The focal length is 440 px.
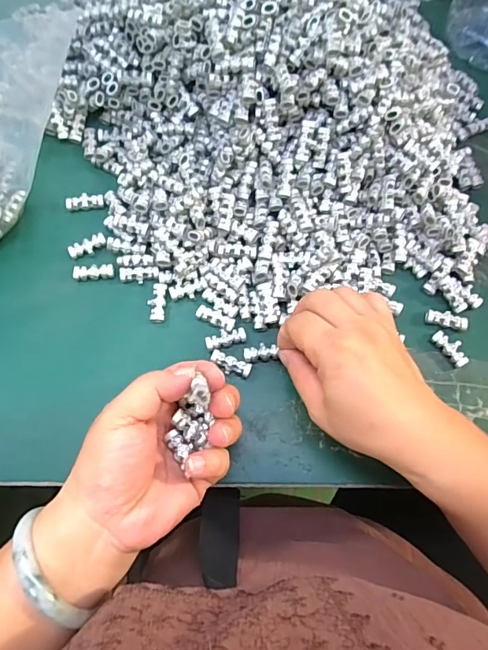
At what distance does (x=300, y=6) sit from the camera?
1.125 feet

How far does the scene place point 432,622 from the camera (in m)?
0.20

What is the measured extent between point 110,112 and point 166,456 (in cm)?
30.4

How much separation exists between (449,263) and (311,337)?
0.508ft

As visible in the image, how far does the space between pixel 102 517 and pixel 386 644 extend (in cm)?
14.4

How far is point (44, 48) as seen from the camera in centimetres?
40.2

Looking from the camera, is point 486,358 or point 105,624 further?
point 486,358

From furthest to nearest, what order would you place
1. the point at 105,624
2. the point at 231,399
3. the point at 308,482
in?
the point at 308,482 > the point at 231,399 > the point at 105,624

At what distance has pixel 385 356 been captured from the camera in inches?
10.23

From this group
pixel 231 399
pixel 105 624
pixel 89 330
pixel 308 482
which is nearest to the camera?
pixel 105 624

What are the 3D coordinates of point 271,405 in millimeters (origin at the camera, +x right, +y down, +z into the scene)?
(19, 58, 317)

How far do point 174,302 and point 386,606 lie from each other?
0.763ft

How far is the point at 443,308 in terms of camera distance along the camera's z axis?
0.35 meters

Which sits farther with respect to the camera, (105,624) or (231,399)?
(231,399)

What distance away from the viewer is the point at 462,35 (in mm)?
439

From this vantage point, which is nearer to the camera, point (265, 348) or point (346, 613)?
point (346, 613)

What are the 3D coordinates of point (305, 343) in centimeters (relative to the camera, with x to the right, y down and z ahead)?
(3.8, 1.1, 26.9)

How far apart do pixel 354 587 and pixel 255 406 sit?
0.13 meters

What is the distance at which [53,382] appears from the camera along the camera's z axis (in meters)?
0.32

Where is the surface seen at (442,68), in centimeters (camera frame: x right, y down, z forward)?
(18.8, -24.2, 41.9)

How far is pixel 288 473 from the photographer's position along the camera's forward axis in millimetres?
301

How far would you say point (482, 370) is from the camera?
0.33 m

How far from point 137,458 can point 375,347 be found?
0.15m
